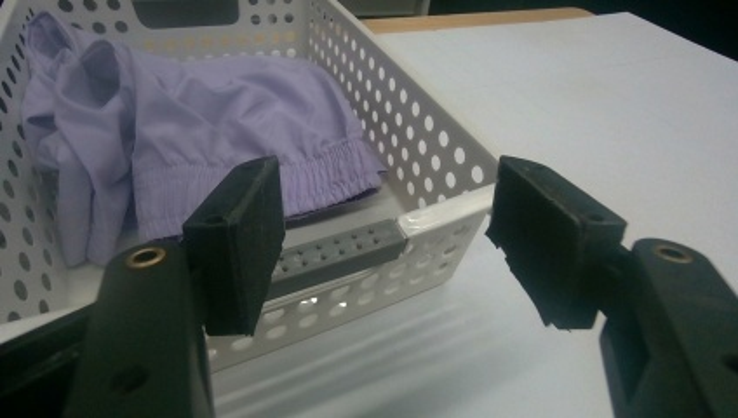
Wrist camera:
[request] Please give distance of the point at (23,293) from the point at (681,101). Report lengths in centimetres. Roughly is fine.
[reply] About 60cm.
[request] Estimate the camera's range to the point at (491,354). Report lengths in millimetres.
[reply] About 194mm.
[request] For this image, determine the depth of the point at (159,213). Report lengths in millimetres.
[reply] About 190mm.
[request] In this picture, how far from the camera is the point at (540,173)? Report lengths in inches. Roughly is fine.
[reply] About 4in.
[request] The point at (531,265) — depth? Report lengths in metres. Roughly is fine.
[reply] About 0.09m.
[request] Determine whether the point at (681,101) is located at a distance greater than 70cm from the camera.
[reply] No.
